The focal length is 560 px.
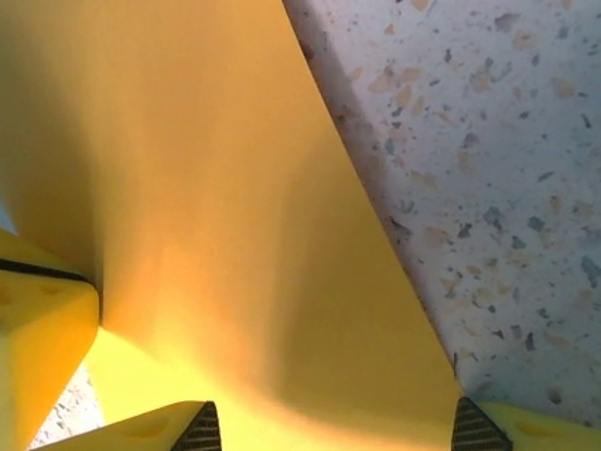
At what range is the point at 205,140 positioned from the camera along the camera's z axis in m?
0.105

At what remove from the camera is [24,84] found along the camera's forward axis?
0.131 meters

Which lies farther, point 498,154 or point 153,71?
point 153,71

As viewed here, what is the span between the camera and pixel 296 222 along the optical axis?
0.099 metres

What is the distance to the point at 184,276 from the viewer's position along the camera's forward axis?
0.115 meters

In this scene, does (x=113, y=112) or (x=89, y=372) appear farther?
(x=89, y=372)

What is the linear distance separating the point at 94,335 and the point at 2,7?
0.079 metres

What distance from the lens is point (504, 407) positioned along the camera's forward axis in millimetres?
83

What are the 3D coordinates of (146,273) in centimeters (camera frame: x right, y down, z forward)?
(-3.3, 1.0, 12.1)

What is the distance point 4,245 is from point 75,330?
2.7 centimetres

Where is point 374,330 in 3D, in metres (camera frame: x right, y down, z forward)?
(0.013, 0.018, 0.096)

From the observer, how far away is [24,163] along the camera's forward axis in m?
0.138

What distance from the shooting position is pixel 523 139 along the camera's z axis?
76 millimetres

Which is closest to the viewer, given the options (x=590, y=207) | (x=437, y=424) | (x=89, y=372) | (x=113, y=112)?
(x=590, y=207)

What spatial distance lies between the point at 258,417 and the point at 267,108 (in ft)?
0.205

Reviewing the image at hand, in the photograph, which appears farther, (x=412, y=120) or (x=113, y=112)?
(x=113, y=112)

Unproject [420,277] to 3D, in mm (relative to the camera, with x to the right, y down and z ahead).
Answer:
(20, 9, 90)

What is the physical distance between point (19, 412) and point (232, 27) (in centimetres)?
8.1

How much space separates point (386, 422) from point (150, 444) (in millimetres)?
43

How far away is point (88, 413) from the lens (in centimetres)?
15.2

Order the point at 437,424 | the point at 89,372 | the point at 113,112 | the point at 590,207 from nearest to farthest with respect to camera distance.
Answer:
the point at 590,207 → the point at 437,424 → the point at 113,112 → the point at 89,372

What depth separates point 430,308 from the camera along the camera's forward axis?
3.55 inches
